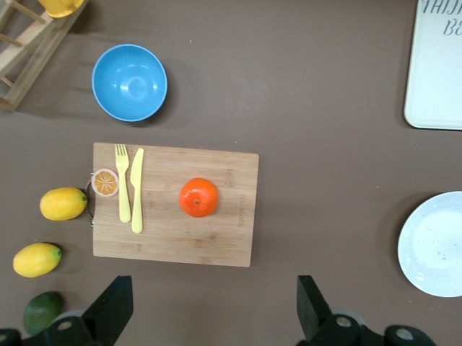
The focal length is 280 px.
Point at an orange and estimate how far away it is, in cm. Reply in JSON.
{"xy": [198, 197], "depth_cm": 50.9}
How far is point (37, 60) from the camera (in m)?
0.52
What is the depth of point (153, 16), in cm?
53.2
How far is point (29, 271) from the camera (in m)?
0.54
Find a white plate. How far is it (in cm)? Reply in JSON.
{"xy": [437, 246], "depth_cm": 59.1}
